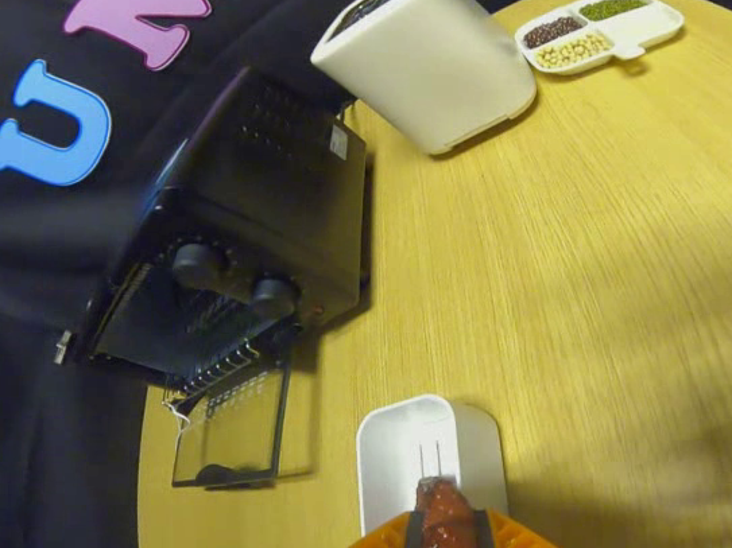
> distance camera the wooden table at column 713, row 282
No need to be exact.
About 0.17 m
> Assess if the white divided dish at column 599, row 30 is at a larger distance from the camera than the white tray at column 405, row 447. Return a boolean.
True
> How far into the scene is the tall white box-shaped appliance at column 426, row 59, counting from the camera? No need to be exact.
About 0.29 m
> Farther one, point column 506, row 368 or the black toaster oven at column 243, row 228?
The black toaster oven at column 243, row 228
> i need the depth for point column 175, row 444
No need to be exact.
About 0.59 m
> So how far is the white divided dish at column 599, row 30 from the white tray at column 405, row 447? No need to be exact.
About 0.43 m
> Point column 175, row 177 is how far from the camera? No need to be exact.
About 0.28 m
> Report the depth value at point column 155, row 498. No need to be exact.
About 0.64 m
